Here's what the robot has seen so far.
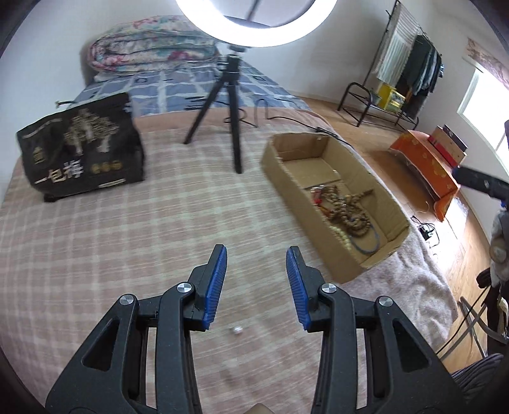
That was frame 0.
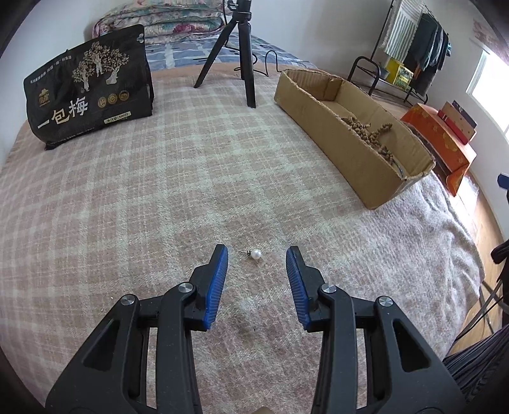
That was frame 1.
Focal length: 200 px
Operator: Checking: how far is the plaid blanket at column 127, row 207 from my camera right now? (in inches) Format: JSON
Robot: {"result_in": 6.4}
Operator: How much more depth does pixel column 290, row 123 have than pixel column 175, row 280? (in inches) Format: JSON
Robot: {"result_in": 5.8}
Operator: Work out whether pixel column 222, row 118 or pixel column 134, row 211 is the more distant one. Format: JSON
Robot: {"result": "pixel column 222, row 118"}
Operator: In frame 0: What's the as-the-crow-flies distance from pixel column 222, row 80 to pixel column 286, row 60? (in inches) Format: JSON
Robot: {"result_in": 63.1}
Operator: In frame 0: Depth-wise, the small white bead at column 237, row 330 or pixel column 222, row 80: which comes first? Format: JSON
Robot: {"result": "small white bead at column 237, row 330"}
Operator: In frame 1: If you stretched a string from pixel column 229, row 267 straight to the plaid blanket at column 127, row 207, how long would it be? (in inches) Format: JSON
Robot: {"result_in": 4.5}
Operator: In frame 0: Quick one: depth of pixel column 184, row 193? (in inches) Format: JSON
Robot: {"result_in": 11.4}
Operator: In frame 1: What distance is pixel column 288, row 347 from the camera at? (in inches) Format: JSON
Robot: {"result_in": 4.6}
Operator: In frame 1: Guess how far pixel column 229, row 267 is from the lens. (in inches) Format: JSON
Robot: {"result_in": 5.9}
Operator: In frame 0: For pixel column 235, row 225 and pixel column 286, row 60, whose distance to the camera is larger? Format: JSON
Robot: {"result": "pixel column 286, row 60"}
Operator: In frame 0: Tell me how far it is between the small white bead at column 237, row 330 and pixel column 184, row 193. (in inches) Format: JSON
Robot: {"result_in": 8.2}
